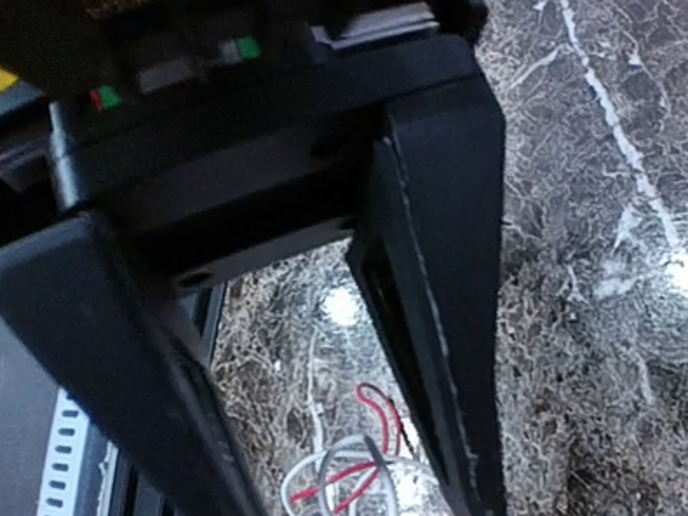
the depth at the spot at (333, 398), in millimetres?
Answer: Maybe 255 mm.
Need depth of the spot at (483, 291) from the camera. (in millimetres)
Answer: Looks like 93 mm.
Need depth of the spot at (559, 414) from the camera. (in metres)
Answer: About 0.206 m.
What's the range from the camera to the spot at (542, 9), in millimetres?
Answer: Its depth is about 305 mm.
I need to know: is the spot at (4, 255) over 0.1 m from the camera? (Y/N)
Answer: N.
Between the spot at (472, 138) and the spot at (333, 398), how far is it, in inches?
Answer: Just about 7.2 in.
